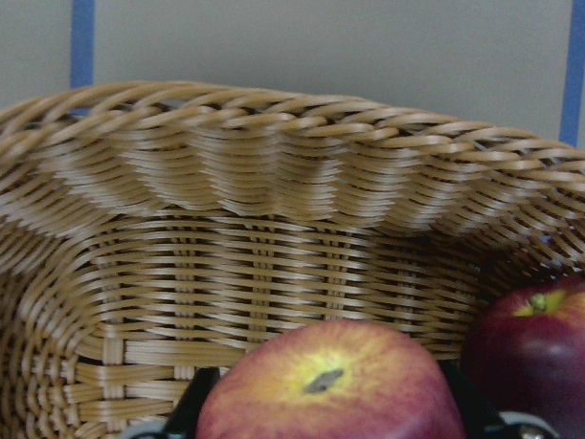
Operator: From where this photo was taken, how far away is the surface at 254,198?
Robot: 18.2 centimeters
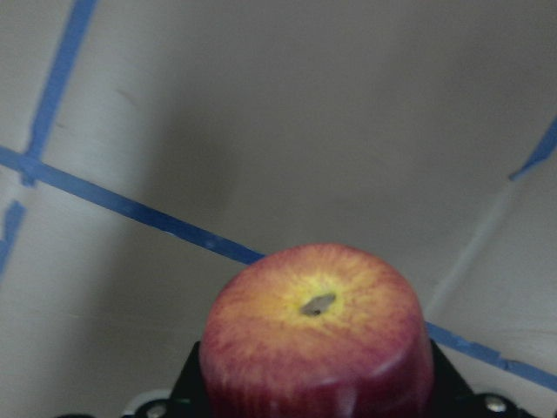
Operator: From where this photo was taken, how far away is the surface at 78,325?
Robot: 25.9 centimeters
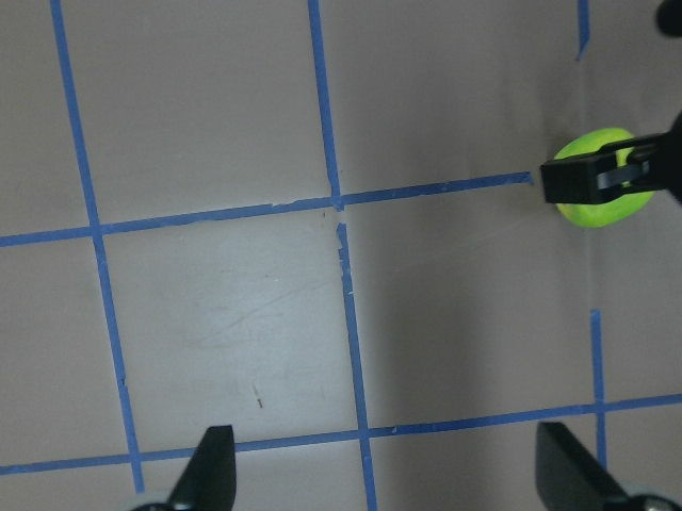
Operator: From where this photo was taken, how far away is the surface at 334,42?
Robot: 42.0 centimeters
